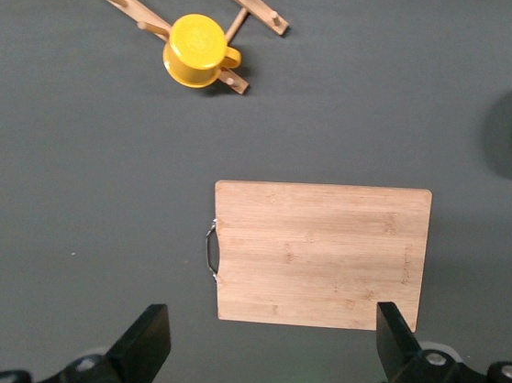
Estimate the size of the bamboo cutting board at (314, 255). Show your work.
Physical span ≈ 32.5 cm
Endpoints: (220, 250), (423, 261)
Span in pixels = √((423 - 220)² + (261 - 250)²) = 203 px
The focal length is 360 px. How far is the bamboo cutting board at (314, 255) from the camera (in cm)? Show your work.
Depth = focal length × physical span / span in pixels = 360 × 32.5 / 203 = 57.6 cm
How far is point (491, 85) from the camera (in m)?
0.508
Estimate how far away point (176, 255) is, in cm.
59.3
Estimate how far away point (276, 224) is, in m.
0.562
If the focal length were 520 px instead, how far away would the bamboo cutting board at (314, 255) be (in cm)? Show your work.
Depth = focal length × physical span / span in pixels = 520 × 32.5 / 203 = 83.3 cm
